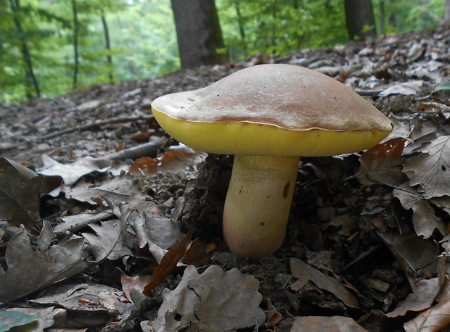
> How far back from the lens is the mushroom stem, in cm? Tell me briefly.
About 19.8 cm from the camera.
> Looking at the picture, what's the actual width of the mushroom stem, in cm? Tell me briefly.
I'd say 3.3 cm.
> Work out how far the decaying leaf near (86, 298) is from the camera's viewpoint. (Unit: cm) Tell me briefly.
Maybe 17.6 cm.
